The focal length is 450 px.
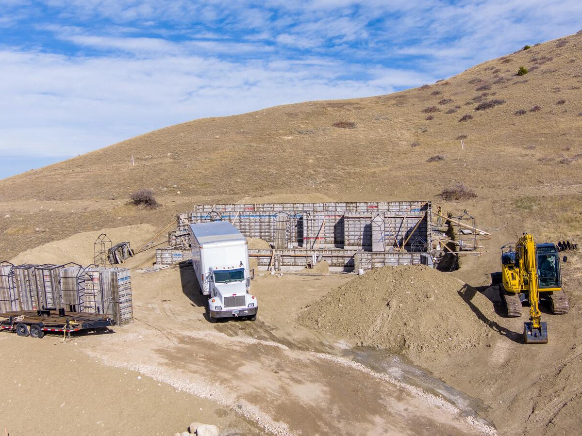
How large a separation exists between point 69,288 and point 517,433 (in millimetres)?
13471

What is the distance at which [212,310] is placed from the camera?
54.5ft

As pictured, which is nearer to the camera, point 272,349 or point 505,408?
point 505,408

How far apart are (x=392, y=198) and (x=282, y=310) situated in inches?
1011

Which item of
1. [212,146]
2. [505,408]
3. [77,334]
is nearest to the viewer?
[505,408]

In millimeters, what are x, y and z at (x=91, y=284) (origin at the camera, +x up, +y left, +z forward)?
(-2245, 6735, 14696)

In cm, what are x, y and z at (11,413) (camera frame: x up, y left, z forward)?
(-457, 652, 1003)

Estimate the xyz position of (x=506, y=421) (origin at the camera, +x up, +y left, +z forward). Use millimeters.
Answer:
(-5082, -5361, 11618)

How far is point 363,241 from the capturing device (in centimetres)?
2871

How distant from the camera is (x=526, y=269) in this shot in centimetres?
1620

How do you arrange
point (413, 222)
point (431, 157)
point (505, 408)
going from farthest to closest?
1. point (431, 157)
2. point (413, 222)
3. point (505, 408)

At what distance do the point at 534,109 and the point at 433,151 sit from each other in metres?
17.7

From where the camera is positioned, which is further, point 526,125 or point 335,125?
point 335,125

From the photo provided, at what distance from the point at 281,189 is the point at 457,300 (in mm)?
29887

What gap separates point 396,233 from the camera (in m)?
28.2

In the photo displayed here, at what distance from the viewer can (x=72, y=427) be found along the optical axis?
31.8 ft

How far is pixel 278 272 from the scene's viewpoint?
23.5m

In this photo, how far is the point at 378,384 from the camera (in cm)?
1289

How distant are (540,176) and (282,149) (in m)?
29.6

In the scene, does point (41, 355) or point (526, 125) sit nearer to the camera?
point (41, 355)

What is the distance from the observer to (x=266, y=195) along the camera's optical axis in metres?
43.1

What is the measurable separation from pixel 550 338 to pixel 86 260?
23865mm

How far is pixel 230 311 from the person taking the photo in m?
16.6
